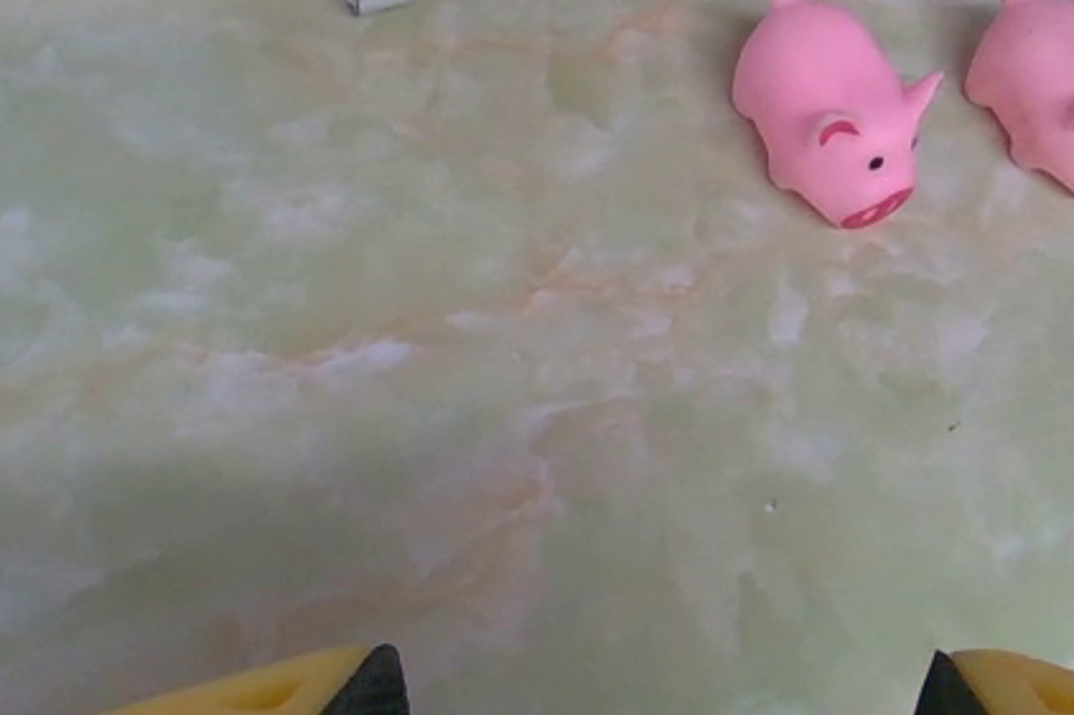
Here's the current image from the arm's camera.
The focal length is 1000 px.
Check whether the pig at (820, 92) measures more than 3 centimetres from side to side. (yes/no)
Yes

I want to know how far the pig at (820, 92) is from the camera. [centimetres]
Roughly 19.6 centimetres.

